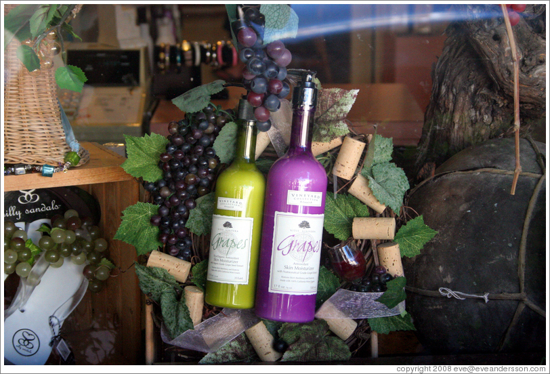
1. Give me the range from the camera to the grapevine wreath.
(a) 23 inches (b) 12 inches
a
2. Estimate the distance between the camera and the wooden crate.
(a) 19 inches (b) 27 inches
b
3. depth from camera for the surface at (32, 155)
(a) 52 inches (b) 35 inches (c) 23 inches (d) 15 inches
c
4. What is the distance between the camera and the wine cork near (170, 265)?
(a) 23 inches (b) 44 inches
a
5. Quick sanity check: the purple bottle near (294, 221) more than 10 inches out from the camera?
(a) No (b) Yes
b
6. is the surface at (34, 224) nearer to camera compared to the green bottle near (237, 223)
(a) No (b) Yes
a
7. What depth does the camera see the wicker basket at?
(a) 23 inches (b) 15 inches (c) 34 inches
a
